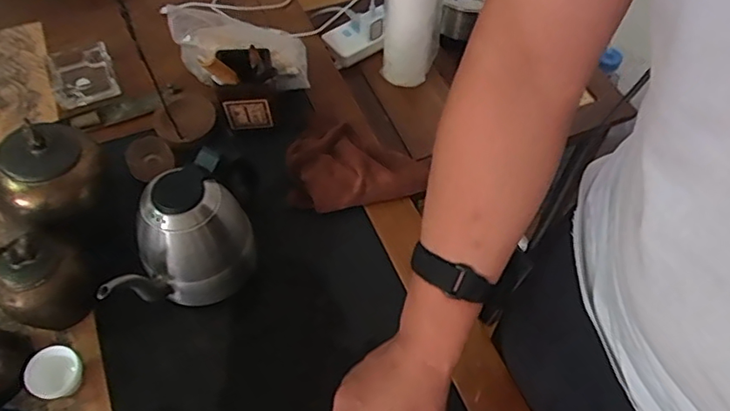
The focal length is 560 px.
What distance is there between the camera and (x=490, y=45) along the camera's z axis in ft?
1.208

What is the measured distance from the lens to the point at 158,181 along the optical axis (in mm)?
601

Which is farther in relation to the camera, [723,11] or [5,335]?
[5,335]

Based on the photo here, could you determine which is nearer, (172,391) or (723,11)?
(723,11)

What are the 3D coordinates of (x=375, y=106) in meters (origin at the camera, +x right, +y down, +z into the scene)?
(0.019, -0.177, 1.000)

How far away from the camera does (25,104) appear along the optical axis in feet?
2.786

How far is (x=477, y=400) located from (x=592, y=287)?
0.740 feet

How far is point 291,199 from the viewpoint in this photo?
30.25 inches

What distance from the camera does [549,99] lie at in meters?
0.370

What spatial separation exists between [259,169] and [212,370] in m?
0.266

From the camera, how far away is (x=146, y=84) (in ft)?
2.831

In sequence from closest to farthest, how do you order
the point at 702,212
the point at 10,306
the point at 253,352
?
the point at 702,212 → the point at 10,306 → the point at 253,352

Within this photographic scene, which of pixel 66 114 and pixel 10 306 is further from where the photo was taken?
pixel 66 114

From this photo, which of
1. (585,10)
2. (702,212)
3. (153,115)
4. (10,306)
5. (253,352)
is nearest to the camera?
(702,212)

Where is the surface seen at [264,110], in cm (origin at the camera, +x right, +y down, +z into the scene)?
(-14.0, -13.3, 78.0)

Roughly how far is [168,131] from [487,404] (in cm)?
57.8

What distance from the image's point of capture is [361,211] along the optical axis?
2.564ft

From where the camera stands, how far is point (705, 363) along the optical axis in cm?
28.1

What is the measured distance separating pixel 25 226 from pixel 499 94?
54.2cm

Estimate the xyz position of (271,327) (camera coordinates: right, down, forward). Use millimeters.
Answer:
(-116, 151, 692)

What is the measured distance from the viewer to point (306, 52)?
2.938 ft

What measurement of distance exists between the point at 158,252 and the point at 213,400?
17.8 cm

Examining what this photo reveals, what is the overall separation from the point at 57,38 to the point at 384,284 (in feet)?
2.267
